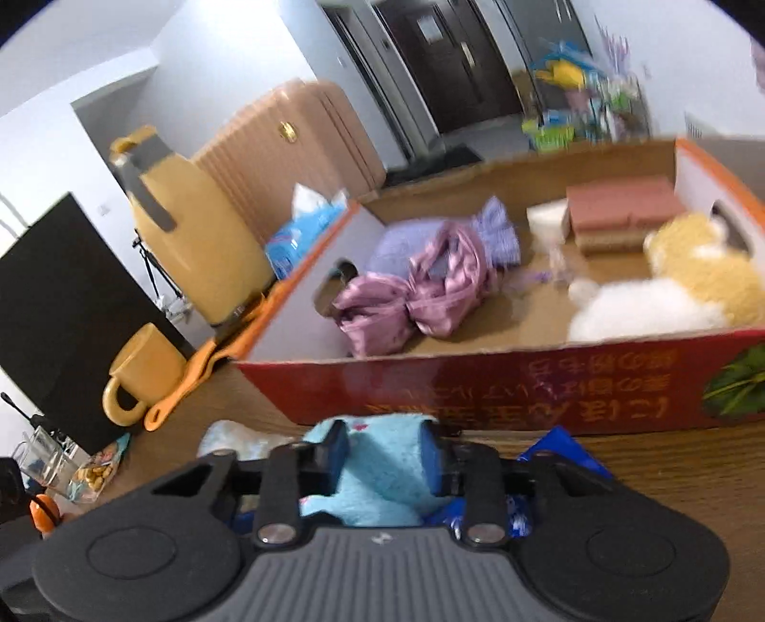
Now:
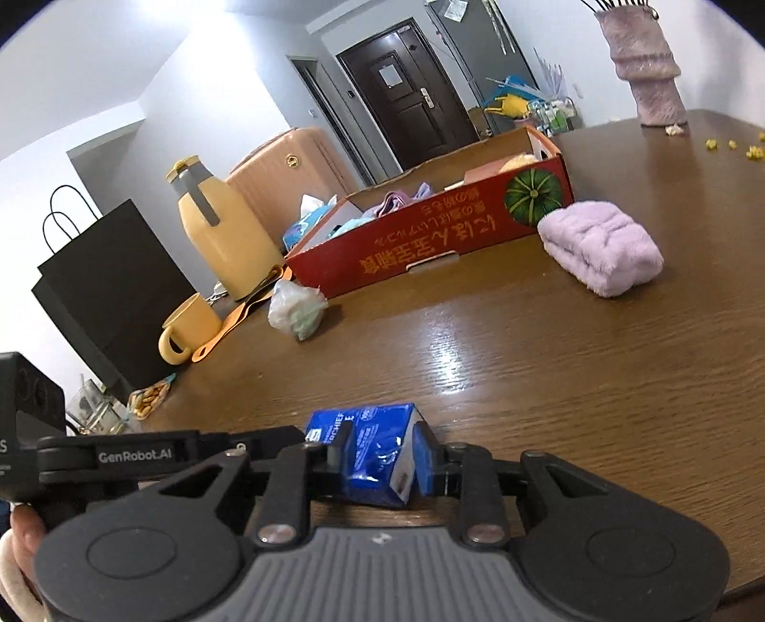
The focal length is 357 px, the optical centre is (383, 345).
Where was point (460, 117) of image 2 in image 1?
[501, 76]
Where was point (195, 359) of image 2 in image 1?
[148, 426]
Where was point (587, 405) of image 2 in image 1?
out of view
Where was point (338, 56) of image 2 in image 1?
[374, 5]
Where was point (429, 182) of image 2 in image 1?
[502, 197]
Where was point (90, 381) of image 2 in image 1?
[40, 431]
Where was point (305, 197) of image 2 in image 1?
[299, 190]
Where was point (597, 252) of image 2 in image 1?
out of view
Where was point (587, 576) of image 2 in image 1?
on the gripper
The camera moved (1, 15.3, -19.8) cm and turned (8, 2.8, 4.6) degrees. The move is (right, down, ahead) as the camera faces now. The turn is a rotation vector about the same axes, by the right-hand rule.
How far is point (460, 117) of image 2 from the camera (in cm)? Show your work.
Match in image 1: (501, 76)
Lens distortion: too large to triangulate
Estimated depth ≈ 388.8 cm
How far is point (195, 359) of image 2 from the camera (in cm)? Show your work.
Match in image 1: (148, 426)
Lens distortion: too large to triangulate
Estimated depth ≈ 53.6 cm
